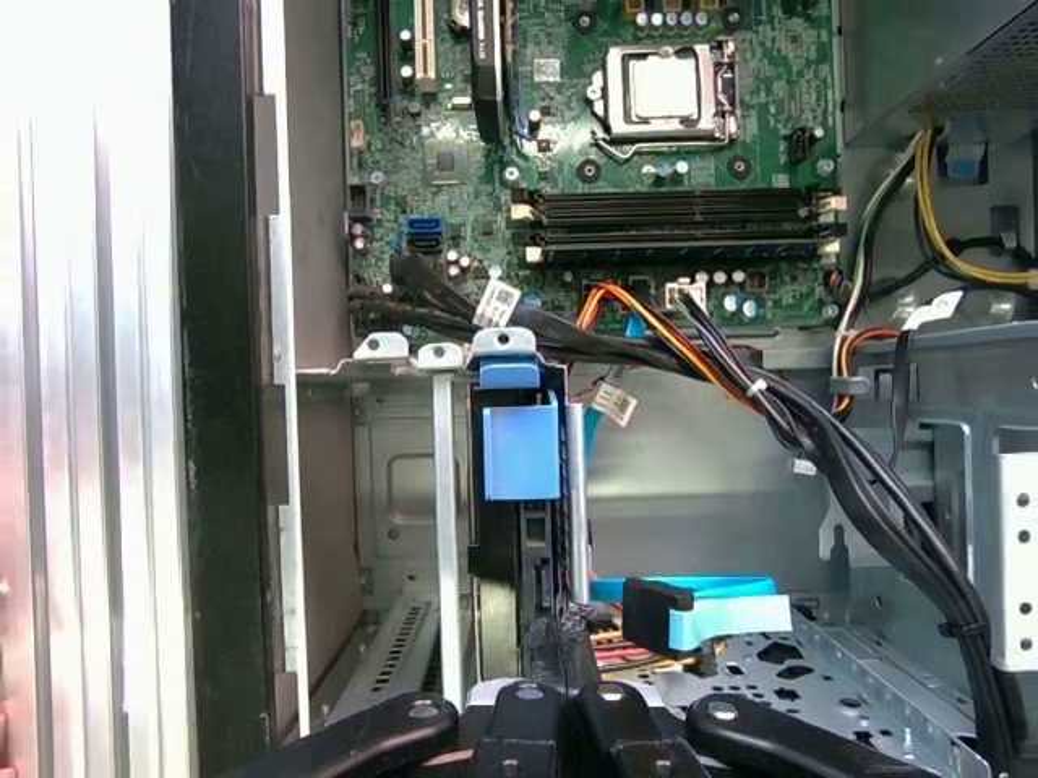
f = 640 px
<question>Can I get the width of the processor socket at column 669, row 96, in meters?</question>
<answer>Around 0.049m across.</answer>
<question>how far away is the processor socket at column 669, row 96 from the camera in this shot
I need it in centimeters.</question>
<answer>Its depth is about 31.5cm.</answer>
